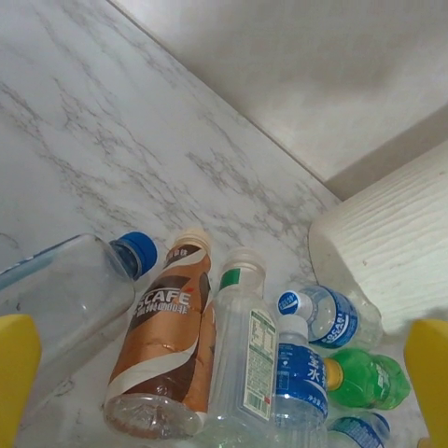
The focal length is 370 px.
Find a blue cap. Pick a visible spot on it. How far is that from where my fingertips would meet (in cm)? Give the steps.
Where the fingertips would meet: at (221, 336), depth ≈ 9.5 cm
Blue cap: at (139, 242), depth ≈ 24.9 cm
Ahead = object depth - fingertip depth = 24.9 - 9.5 = 15.4 cm
Right of the fingertips ≈ -5.4 cm
Down from the fingertips ≈ -1.6 cm
Distance = sqrt(ahead^2 + right^2 + down^2) = sqrt(15.4^2 + (-5.4)^2 + (-1.6)^2) = 16.4 cm
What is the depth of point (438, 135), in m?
0.639
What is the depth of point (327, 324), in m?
0.372
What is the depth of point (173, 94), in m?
0.451
